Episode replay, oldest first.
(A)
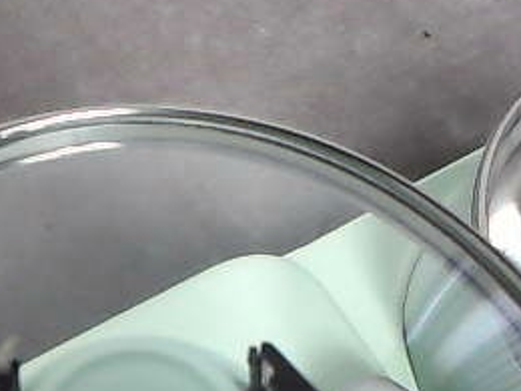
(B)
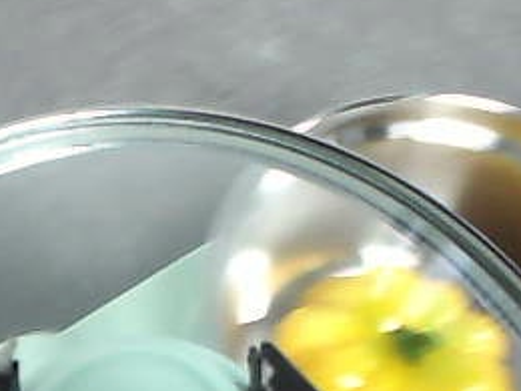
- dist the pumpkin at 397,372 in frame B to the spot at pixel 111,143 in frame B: 17.1 centimetres.
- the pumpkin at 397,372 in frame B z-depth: 31.5 centimetres.
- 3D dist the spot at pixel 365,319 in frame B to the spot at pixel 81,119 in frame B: 16.7 centimetres.
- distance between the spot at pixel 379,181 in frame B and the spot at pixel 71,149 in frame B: 5.9 centimetres.
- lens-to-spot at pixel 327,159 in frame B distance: 17.4 centimetres.
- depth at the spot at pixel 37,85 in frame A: 45.3 centimetres.
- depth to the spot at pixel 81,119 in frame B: 17.7 centimetres.
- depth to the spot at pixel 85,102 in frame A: 45.1 centimetres.
